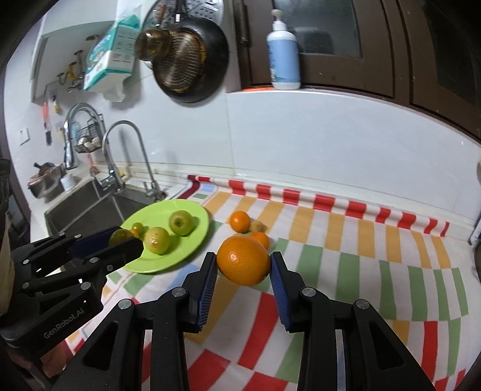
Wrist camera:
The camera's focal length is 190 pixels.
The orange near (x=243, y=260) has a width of 0.03 m.
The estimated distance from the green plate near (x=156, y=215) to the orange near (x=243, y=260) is 0.38 m.
